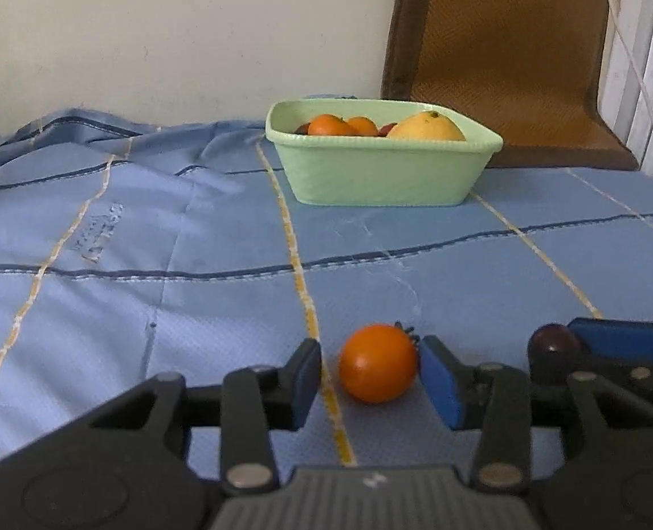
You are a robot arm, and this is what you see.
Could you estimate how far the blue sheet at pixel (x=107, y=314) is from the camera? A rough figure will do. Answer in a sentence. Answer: The distance from the camera to the blue sheet at pixel (x=107, y=314) is 0.19 meters.
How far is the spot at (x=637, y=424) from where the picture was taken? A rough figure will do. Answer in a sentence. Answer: The estimated depth of the spot at (x=637, y=424) from the camera is 0.07 meters.
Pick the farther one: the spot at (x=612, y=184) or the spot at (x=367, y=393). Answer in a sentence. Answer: Checking the spot at (x=612, y=184) against the spot at (x=367, y=393), the farther from the camera turns out to be the spot at (x=612, y=184).
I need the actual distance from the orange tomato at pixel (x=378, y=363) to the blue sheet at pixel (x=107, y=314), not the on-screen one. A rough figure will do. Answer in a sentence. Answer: The straight-line distance between the orange tomato at pixel (x=378, y=363) and the blue sheet at pixel (x=107, y=314) is 0.14 meters.
